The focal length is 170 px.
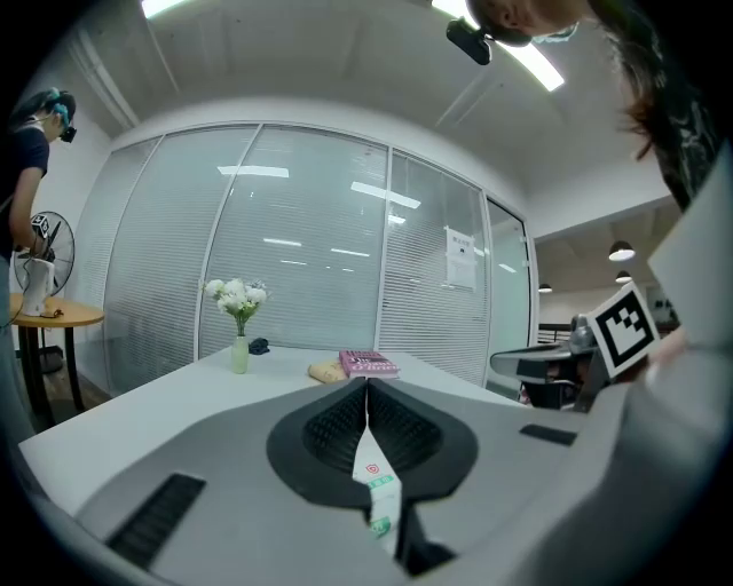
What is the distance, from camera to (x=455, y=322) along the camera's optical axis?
4.122 feet

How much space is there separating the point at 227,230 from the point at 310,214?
0.54 meters

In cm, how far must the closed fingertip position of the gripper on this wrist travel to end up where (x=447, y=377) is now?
69.3

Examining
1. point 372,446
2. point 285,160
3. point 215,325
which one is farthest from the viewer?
point 285,160

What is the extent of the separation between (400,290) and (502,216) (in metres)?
1.80

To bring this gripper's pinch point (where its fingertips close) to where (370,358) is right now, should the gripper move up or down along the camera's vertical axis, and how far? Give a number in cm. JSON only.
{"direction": "down", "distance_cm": 18.2}

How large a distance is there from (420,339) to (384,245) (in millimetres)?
692

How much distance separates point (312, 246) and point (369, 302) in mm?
491

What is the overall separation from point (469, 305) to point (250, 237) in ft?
5.47

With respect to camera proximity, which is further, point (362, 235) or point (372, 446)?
point (362, 235)

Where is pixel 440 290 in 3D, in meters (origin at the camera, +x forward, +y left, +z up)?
(1.232, -0.554, 0.026)

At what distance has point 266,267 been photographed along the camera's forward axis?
3.016 feet

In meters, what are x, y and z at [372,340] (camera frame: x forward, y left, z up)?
(1.055, -0.041, -0.293)

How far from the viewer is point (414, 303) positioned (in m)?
1.16

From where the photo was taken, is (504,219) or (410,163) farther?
(504,219)

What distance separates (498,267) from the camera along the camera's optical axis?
156.5 cm

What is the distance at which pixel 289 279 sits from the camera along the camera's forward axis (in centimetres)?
94.9

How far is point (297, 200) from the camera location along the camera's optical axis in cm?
99.5

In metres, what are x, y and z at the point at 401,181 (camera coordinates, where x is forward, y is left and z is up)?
(1.231, -0.283, 0.903)

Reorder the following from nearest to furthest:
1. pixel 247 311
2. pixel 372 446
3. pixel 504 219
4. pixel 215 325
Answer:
1. pixel 372 446
2. pixel 247 311
3. pixel 215 325
4. pixel 504 219

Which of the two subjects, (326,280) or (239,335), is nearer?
(239,335)

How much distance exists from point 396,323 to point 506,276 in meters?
1.50

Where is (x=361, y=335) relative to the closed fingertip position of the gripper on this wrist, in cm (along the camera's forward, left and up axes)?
(92.7, 3.7, -20.6)

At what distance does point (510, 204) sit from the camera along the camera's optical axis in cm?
171.5

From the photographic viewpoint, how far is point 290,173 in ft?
3.26

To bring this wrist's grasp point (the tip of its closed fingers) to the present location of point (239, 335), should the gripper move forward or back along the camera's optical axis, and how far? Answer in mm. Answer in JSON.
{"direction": "forward", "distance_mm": 370}

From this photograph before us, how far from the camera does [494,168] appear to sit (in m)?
1.71
